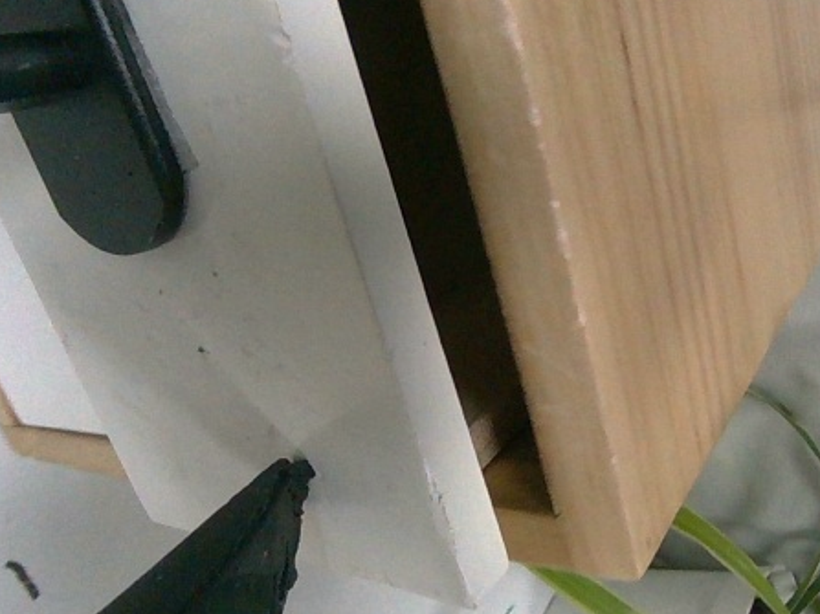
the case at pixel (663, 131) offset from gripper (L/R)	Right by 1.5 cm
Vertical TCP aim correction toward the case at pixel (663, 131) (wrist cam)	Up
